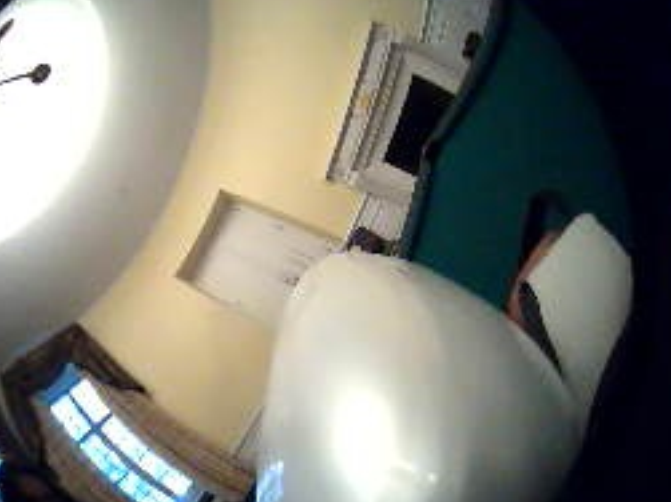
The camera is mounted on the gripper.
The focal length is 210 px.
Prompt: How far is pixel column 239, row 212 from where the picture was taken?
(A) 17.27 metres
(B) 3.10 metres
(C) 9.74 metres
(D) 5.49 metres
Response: (B)

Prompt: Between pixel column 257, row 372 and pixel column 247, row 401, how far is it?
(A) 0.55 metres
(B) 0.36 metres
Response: (B)

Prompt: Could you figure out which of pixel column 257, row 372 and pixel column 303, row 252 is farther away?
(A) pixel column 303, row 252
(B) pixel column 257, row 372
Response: (A)

